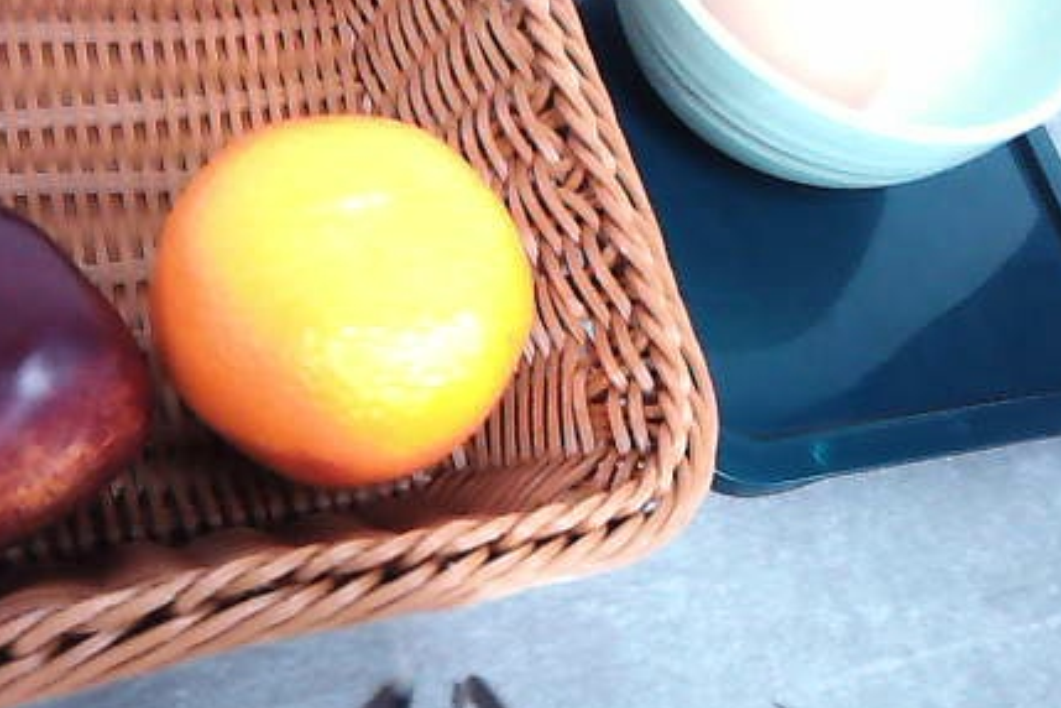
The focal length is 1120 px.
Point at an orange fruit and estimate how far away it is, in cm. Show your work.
Location: (345, 283)
Edges: (192, 183), (491, 407)
Size in the image = √((491 - 192)² + (407 - 183)²) = 374 px
Actual size ≈ 7.3 cm
Distance from the camera = focal length · actual size / size in the image = 1120 · 7.3 / 374 = 21.9 cm
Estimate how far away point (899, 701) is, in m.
0.285
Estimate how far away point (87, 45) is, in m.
0.282
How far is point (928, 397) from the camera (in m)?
0.318
